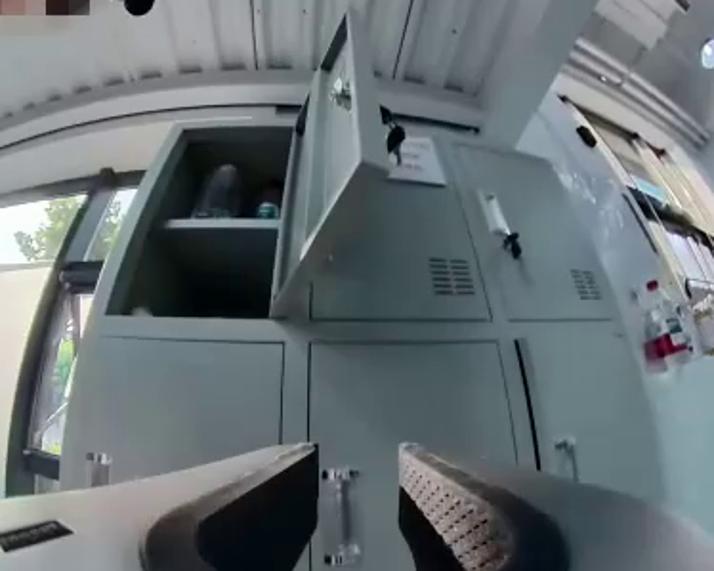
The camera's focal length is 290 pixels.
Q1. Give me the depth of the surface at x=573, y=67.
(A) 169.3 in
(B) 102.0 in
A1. B

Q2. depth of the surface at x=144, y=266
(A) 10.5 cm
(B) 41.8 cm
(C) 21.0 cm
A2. B

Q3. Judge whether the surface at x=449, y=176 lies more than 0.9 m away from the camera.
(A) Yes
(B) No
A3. B

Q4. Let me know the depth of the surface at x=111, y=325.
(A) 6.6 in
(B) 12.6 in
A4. B

